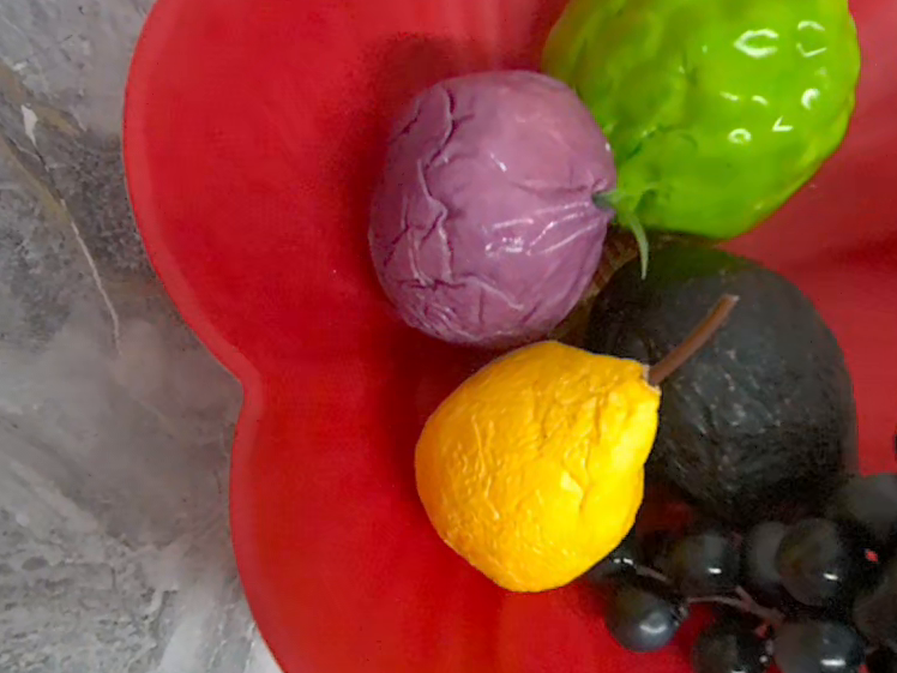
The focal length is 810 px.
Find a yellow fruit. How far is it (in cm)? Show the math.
Pixel: (530, 452)
Edges: (420, 437), (642, 493)
Apparent size = √((642 − 420)² + (493 − 437)²) = 229 px
Actual size ≈ 5.1 cm
Depth = focal length × actual size ÷ apparent size = 810 × 5.1 ÷ 229 = 18.0 cm
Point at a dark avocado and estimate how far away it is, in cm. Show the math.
Pixel: (754, 437)
Edges: (663, 246), (790, 504)
Apparent size = √((790 − 663)² + (504 − 246)²) = 288 px
Actual size ≈ 6.7 cm
Depth = focal length × actual size ÷ apparent size = 810 × 6.7 ÷ 288 = 18.8 cm
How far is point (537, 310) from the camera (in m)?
0.176
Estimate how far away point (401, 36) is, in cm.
19.9
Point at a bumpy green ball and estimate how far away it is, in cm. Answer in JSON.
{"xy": [706, 52], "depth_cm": 17.8}
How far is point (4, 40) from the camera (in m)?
0.176
